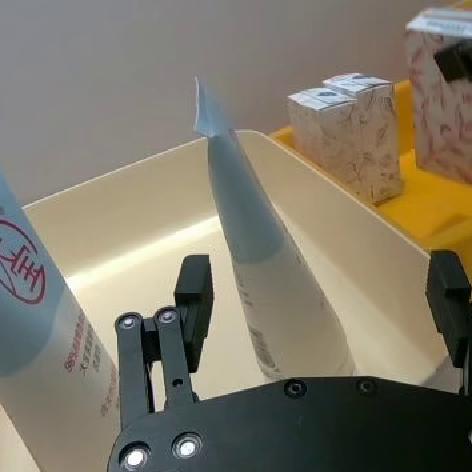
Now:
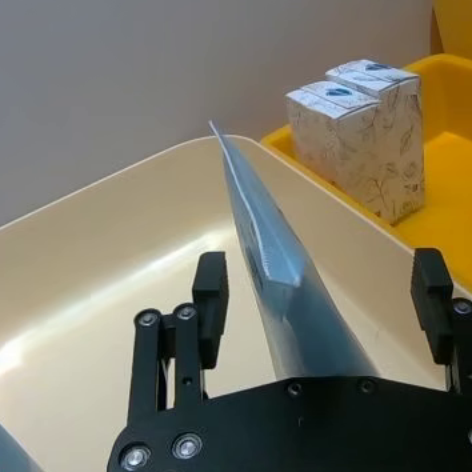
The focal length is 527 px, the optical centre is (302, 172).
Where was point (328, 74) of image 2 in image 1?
[324, 82]
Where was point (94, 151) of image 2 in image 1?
[138, 137]
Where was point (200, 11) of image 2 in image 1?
[226, 32]
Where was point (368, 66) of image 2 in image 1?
[355, 76]
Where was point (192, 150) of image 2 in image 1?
hidden
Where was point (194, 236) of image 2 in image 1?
[213, 214]
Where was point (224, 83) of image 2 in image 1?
[244, 90]
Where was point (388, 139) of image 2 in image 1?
[365, 132]
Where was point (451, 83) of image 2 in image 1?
hidden
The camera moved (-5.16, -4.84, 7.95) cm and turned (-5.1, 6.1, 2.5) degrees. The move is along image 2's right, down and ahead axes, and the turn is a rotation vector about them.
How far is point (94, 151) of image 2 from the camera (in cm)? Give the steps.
Same point in image 1: (138, 137)
Lens distortion: small
Corrected for the turn = (138, 137) rotated by (5.1, -6.1, -2.5) degrees = (70, 96)
Disparity in y = 96 - 151 = -55 px
Pixels from centre = 96 - 172 = -76 px
Depth = (focal length × move down - pixels from centre × move ahead) / disparity = (527 × (-4.84) - (-76) × 7.95) / (-55) = (-2550.68 - (-604.2)) / (-55) = -1946.48 / (-55) = 35.4 cm
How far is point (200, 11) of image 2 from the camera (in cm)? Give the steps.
Same point in image 1: (226, 32)
Lens distortion: small
Corrected for the turn = (226, 32) rotated by (5.1, -6.1, -2.5) degrees = (157, -18)
Disparity in x = 157 - 200 = -43 px
Pixels from centre = 157 - 302 = -145 px
Depth = (focal length × move right - pixels from centre × move ahead) / disparity = (527 × (-5.16) - (-145) × 7.95) / (-43) = (-2719.32 - (-1152.75)) / (-43) = -1566.57 / (-43) = 36.4 cm
